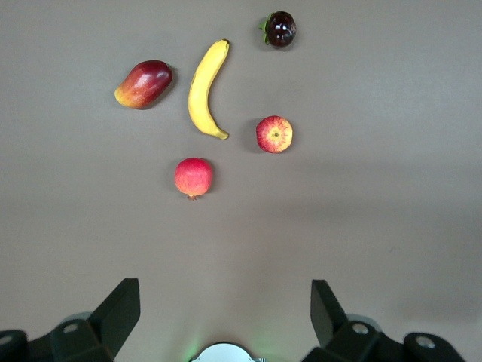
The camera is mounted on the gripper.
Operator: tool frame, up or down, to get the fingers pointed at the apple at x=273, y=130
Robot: up
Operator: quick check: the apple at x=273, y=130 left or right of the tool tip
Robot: right
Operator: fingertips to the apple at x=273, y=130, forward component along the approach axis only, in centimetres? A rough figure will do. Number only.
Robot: 41
